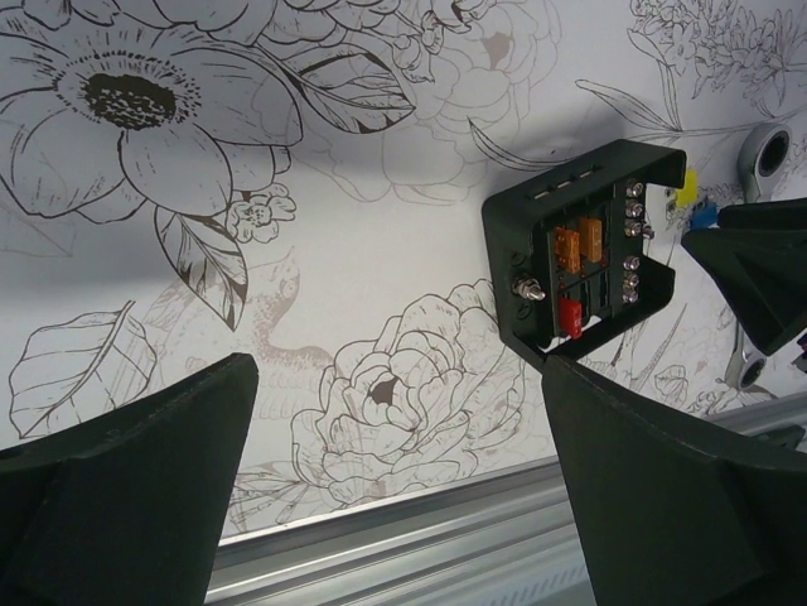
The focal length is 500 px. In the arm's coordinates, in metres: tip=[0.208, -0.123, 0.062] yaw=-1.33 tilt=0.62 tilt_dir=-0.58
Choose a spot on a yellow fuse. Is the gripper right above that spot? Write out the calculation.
Yellow fuse: pixel (589, 226)
Spot straight below the gripper: (319, 289)
Offset right in the picture ≈ 0.110 m
Offset up in the picture ≈ 0.018 m
Picture right, in the arm's axes = (cos(yaw), sin(yaw)) = (cos(-1.33), sin(-1.33)) = (0.238, -0.971)
Picture up, in the arm's axes = (-sin(yaw), cos(yaw)) = (0.971, 0.238)
Move = offset right * picture right + offset up * picture up = 0.110 * (0.238, -0.971) + 0.018 * (0.971, 0.238) = (0.044, -0.103) m
Target = tip + move = (0.208, -0.123) + (0.044, -0.103) = (0.252, -0.226) m
Distance to move = sqrt(0.044^2 + (-0.103)^2) = 0.112 m
Lined up (within 0.02 m)? 0.112 >= 0.02, so no
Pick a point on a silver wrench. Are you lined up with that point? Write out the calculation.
Silver wrench: pixel (766, 148)
Spot straight below the gripper: (319, 289)
Offset right in the picture ≈ 0.279 m
Offset up in the picture ≈ 0.033 m
Picture right, in the arm's axes = (cos(yaw), sin(yaw)) = (cos(-1.33), sin(-1.33)) = (0.238, -0.971)
Picture up, in the arm's axes = (-sin(yaw), cos(yaw)) = (0.971, 0.238)
Move = offset right * picture right + offset up * picture up = 0.279 * (0.238, -0.971) + 0.033 * (0.971, 0.238) = (0.098, -0.263) m
Target = tip + move = (0.208, -0.123) + (0.098, -0.263) = (0.306, -0.386) m
Distance to move = sqrt(0.098^2 + (-0.263)^2) = 0.281 m
Lined up (within 0.02 m)? 0.281 >= 0.02, so no
